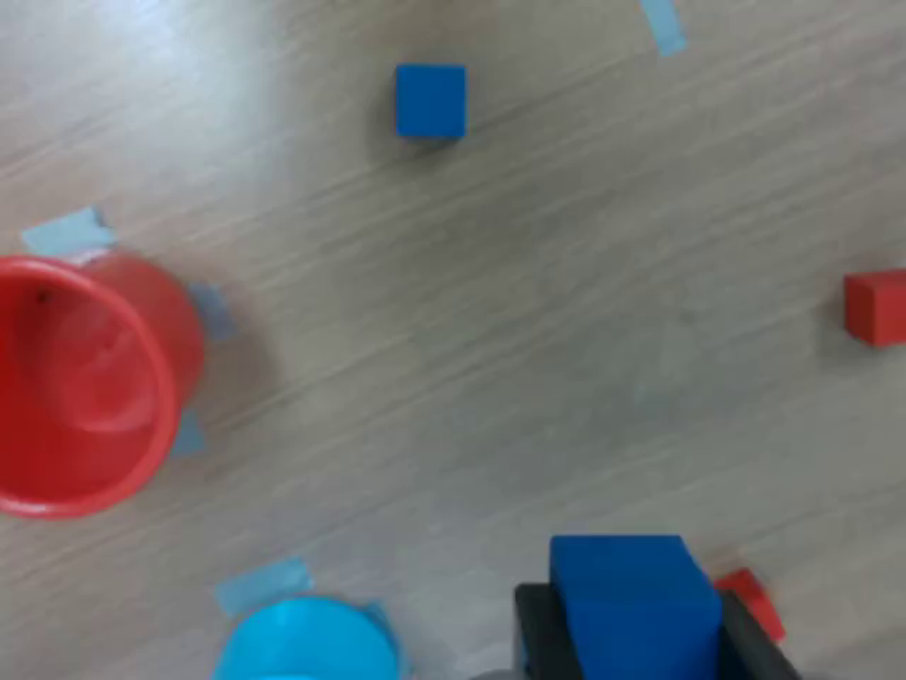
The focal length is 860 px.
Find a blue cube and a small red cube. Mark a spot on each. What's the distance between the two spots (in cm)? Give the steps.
Blue cube: at (429, 88), depth ≈ 31.8 cm
Small red cube: at (875, 293), depth ≈ 34.7 cm
Gap in the image plane ≈ 19.1 cm
Depth gap = 34.7 − 31.8 = 2.9 cm
Straight-line distance = √(gap in the image plane² + depth gap²) = √(19.1² + 2.9²) = 19.3 cm
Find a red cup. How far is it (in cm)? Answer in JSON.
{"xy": [102, 336], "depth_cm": 36.1}
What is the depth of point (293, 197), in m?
0.354
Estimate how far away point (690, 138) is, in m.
0.352
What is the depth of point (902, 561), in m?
0.410
